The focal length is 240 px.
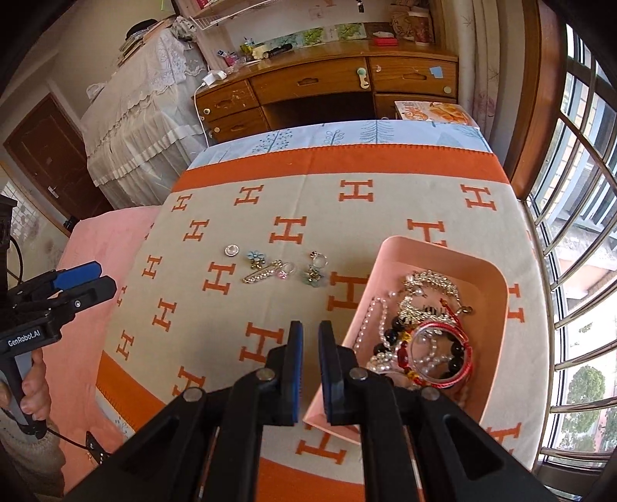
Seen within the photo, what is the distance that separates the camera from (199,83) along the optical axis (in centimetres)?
90.5

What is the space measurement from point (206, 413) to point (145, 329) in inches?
12.74

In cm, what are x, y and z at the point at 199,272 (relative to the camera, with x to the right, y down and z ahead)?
(-15.6, 0.9, 31.3)

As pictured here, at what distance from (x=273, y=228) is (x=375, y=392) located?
27.1cm

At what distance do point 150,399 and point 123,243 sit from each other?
0.719m

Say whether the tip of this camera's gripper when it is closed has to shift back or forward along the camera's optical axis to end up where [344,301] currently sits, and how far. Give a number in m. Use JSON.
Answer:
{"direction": "forward", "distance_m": 0.108}

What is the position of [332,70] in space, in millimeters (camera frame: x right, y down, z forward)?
(90, -736, 662)

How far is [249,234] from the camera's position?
32.1cm

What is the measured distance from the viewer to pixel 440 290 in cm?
20.4

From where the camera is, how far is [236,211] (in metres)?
0.353

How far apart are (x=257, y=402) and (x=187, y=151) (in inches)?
53.44

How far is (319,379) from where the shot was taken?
8.11 inches

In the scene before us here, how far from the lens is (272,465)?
16.9cm

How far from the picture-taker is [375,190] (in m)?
0.299

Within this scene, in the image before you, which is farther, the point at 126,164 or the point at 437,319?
the point at 126,164

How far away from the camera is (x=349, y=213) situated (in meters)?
0.291

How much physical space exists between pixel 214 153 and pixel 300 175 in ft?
0.972

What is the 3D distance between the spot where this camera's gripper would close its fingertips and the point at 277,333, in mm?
120

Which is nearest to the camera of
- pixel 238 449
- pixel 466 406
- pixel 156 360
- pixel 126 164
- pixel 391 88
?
pixel 238 449

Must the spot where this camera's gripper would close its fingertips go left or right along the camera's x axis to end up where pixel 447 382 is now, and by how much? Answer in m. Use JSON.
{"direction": "right", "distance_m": 0.102}

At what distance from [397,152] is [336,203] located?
0.146 metres

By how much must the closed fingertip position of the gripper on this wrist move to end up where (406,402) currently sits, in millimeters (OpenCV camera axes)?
(33, 11, -61)

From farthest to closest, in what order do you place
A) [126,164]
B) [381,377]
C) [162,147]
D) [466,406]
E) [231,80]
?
1. [126,164]
2. [162,147]
3. [231,80]
4. [466,406]
5. [381,377]

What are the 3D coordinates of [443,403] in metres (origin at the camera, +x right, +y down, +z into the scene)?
(0.045, 0.046, 0.059)

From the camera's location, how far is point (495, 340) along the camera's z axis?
5.65 inches

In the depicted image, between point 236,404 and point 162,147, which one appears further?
point 162,147

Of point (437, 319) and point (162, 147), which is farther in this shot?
point (162, 147)
